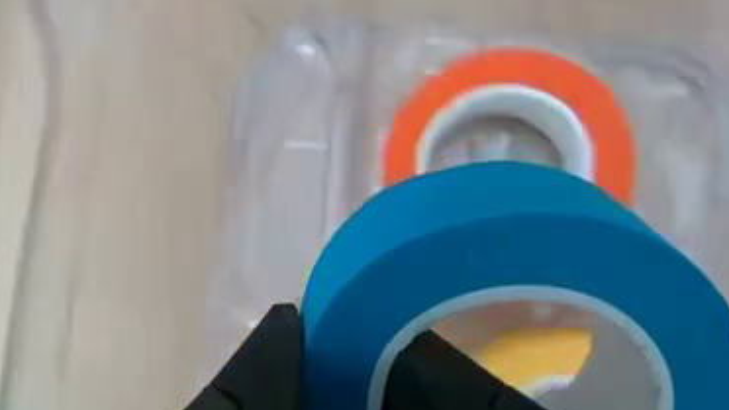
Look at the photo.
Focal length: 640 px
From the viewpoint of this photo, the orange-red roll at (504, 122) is 19.5 centimeters away.
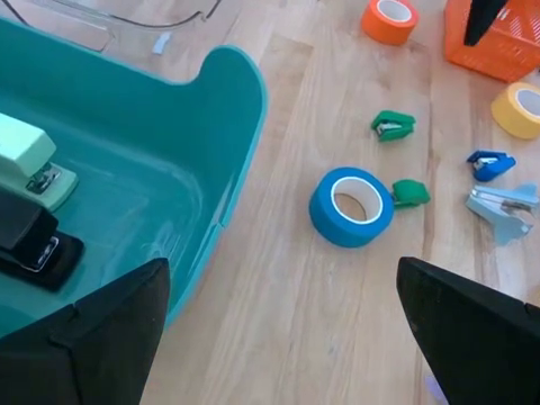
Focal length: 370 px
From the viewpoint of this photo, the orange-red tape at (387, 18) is 41.9 centimeters away.
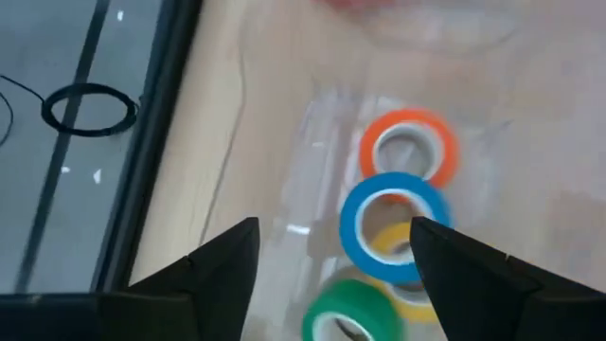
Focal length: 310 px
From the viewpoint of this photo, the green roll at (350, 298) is 18.1 centimeters away.
